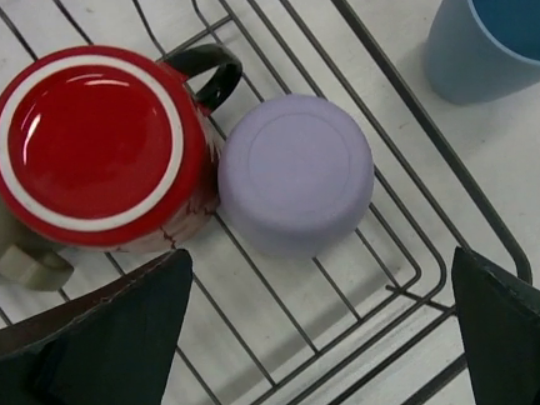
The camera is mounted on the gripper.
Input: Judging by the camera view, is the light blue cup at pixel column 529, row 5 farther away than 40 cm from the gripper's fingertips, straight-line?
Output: no
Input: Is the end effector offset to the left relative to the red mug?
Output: no
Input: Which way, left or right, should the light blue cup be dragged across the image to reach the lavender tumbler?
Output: left
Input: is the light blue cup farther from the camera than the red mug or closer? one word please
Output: farther
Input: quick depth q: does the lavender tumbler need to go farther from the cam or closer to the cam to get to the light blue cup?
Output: farther
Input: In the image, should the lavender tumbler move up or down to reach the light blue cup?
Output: up
